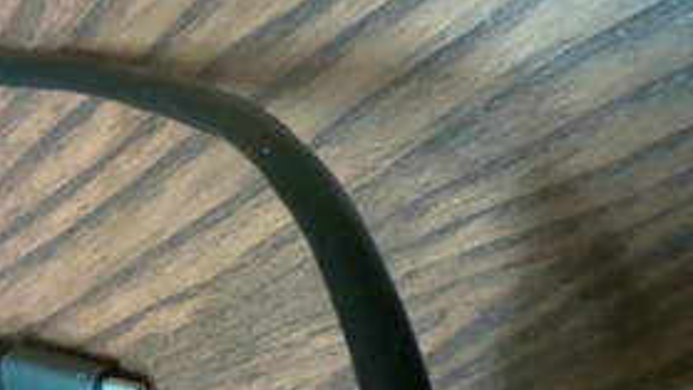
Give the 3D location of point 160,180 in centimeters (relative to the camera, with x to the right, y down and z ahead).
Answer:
(-2.5, -0.2, 11.8)

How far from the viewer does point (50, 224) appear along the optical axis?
0.444 feet

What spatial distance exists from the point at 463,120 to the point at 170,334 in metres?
0.066

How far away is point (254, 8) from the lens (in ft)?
0.321

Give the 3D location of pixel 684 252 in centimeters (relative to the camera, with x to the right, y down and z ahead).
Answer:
(3.6, 0.6, 8.1)

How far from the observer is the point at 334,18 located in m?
0.093

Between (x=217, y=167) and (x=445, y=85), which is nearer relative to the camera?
(x=445, y=85)

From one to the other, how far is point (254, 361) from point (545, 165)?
5.9 cm

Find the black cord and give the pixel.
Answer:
(348, 272)

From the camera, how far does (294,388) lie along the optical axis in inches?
4.78

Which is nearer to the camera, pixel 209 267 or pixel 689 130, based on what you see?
pixel 689 130

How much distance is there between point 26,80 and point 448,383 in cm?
7.2

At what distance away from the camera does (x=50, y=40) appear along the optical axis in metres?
0.118

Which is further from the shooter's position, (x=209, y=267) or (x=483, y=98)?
(x=209, y=267)

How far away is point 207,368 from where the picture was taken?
130 mm

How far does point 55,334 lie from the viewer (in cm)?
14.8

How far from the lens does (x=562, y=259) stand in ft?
0.292
